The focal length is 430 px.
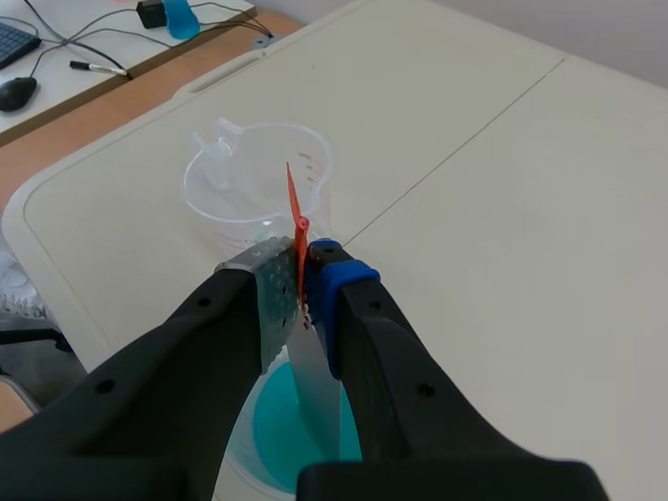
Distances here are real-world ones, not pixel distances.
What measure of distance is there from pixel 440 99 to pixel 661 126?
20.9cm

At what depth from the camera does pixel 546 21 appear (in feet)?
1.921

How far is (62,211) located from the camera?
14.81 inches

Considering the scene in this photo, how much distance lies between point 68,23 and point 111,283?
1013mm

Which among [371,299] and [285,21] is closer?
[371,299]

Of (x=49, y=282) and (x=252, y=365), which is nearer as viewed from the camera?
(x=252, y=365)

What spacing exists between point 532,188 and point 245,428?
292mm

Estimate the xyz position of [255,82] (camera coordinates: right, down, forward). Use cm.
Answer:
(-8.6, -18.5, 46.9)

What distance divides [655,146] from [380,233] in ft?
0.887

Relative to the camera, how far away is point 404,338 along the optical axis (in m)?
0.078

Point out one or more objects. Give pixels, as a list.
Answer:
- orange handle (296, 210)

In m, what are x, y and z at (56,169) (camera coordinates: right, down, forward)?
(-0.264, -0.077, 0.406)

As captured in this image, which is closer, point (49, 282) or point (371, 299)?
point (371, 299)

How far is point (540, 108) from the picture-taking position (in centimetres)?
41.4

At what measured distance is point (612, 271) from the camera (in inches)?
12.21

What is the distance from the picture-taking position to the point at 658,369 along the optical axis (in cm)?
27.0

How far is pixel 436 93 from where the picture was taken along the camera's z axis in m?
0.438

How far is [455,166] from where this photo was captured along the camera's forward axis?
37.8 cm
